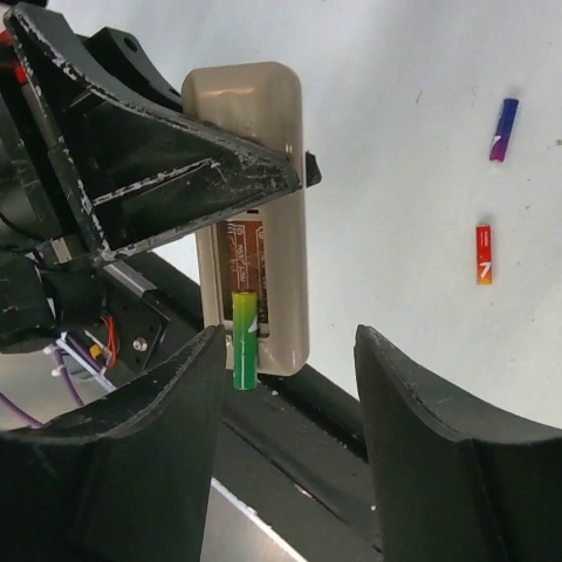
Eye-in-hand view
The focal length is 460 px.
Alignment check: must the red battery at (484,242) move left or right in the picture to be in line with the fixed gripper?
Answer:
Left
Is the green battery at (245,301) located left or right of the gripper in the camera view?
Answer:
Left
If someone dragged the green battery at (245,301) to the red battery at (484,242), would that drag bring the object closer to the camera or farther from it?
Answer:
Farther
